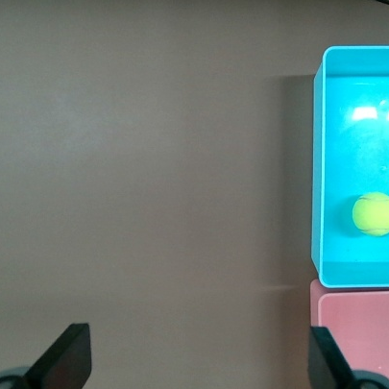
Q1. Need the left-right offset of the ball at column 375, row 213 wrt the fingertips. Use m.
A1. Best guess: 0.229 m to the right.

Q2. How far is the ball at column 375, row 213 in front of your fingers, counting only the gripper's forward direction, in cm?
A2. Something like 37.0 cm.

